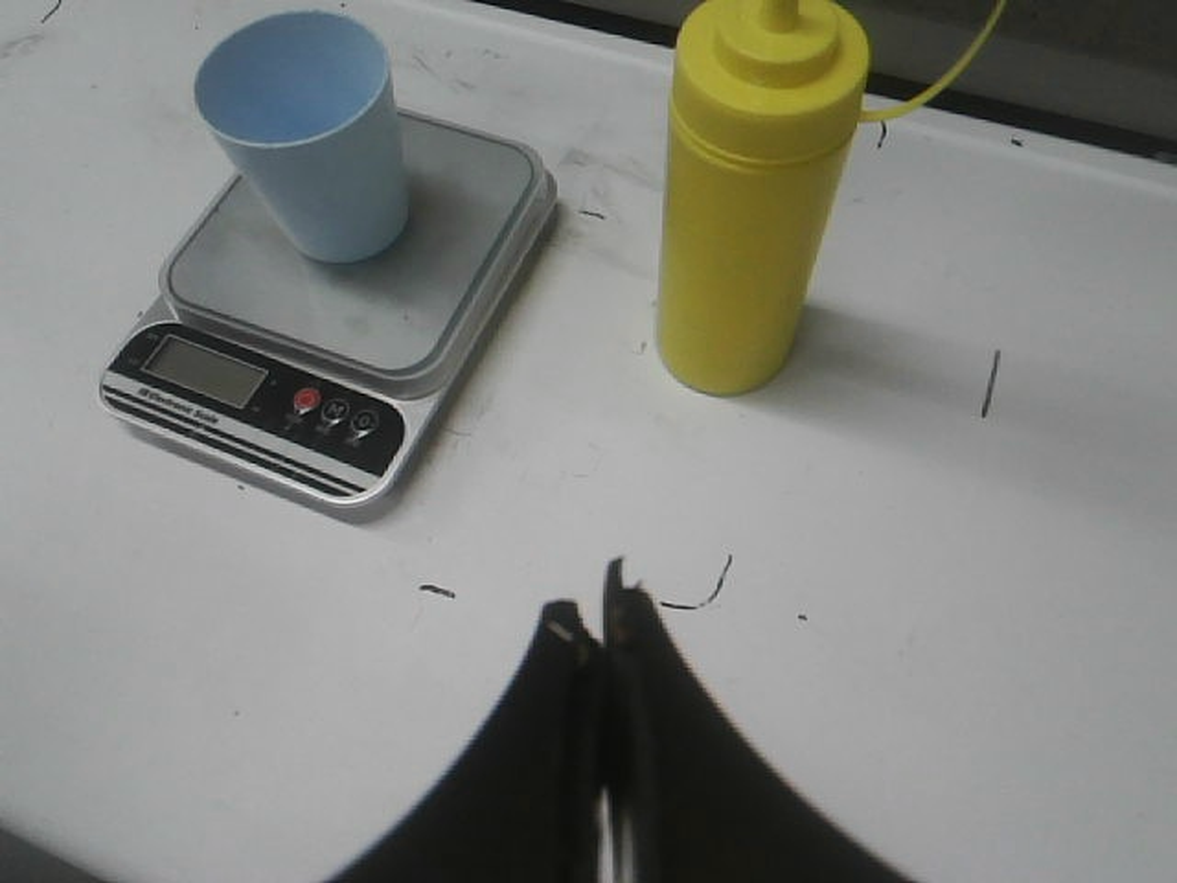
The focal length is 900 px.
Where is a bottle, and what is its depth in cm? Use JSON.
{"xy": [769, 72], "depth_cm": 27.4}
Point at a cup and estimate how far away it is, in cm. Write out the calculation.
Pixel: (297, 100)
Edge pixels: (250, 181), (390, 83)
Apparent size = √((390 − 250)² + (181 − 83)²) = 171 px
True size ≈ 6.7 cm
Depth = focal length × true size / apparent size = 900 × 6.7 / 171 = 35.3 cm
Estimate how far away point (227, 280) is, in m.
0.41
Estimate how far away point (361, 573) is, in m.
0.38
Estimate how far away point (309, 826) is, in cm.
33.0
